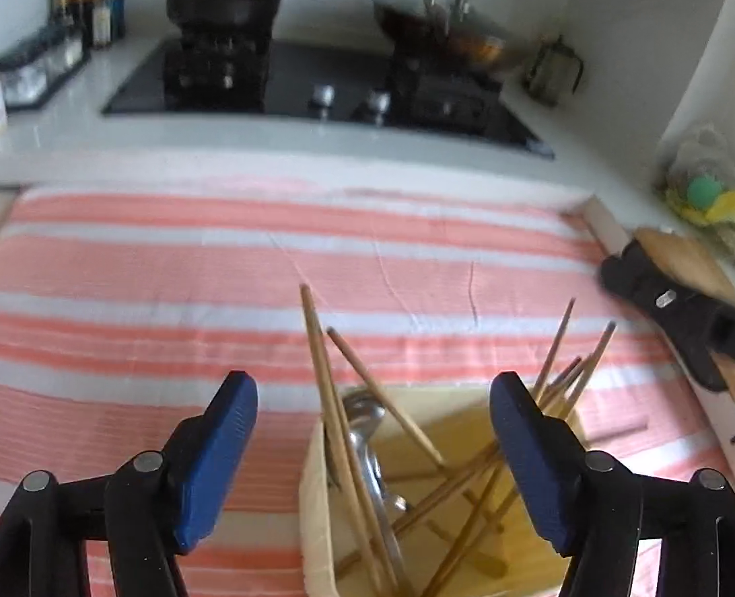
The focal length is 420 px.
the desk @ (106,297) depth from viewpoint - 34.9 centimeters.
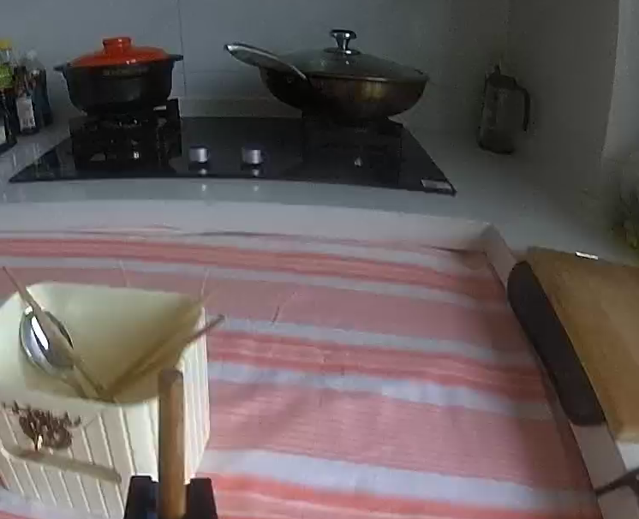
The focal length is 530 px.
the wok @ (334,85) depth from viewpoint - 85.0 centimeters.
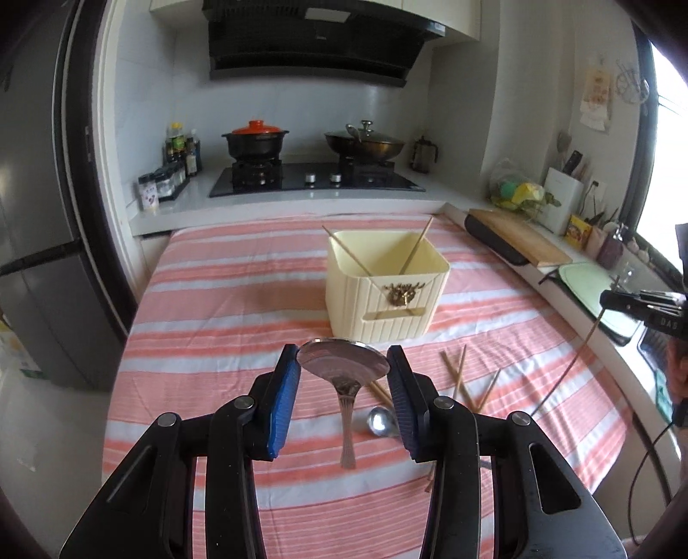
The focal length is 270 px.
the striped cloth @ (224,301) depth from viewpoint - 43.7 centimeters.
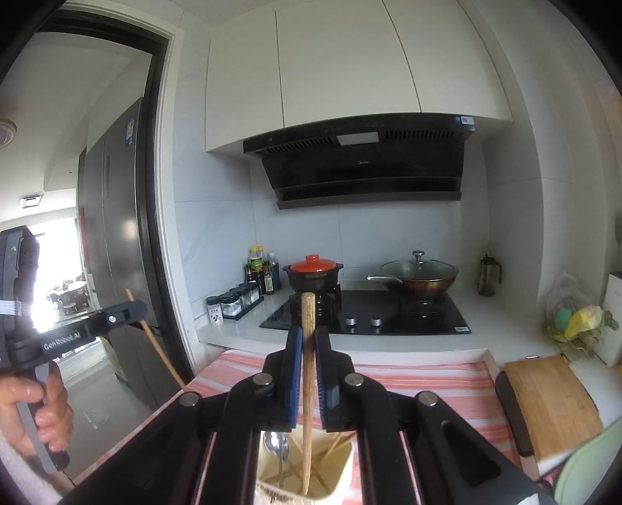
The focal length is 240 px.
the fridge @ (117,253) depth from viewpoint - 91.0 centimeters.
